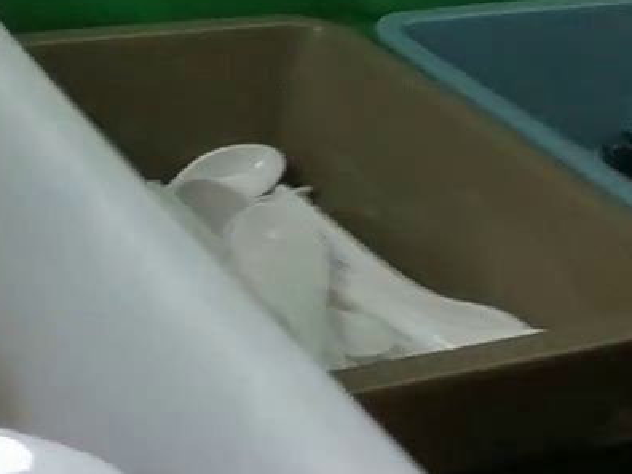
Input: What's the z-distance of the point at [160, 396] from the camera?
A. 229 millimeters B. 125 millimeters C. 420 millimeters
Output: C
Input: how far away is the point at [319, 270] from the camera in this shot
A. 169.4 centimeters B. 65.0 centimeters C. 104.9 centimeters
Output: B
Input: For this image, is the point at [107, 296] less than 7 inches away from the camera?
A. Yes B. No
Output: B
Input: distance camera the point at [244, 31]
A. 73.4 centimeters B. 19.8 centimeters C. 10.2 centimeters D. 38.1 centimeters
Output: A
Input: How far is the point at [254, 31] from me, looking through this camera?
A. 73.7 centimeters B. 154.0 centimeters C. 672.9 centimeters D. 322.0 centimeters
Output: A
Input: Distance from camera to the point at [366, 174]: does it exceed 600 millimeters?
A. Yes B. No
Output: A
